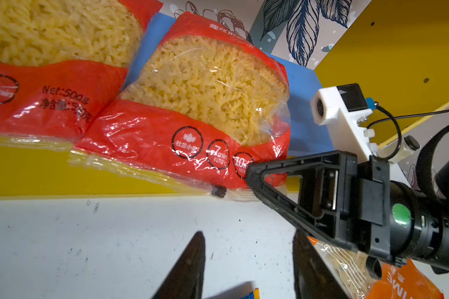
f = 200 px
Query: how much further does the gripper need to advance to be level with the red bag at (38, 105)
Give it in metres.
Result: 0.055 m from the fingertips.
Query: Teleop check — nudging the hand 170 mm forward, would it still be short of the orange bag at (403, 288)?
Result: No
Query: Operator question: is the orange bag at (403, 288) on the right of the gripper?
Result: Yes
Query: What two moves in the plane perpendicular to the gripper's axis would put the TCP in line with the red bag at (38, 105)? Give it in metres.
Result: In the gripper's frame, pointing the fingers straight at the red bag at (38, 105) calls for a shift of 0.132 m left and 0.040 m up.
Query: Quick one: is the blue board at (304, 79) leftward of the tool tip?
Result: No
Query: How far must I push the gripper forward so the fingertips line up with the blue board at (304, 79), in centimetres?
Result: 31.8 cm more.
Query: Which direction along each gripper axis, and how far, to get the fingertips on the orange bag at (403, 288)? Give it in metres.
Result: Shift 0.264 m right, 0.301 m down and 0.123 m forward.
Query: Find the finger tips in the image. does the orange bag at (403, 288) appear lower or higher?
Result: In the image, the orange bag at (403, 288) appears lower than the finger tips.
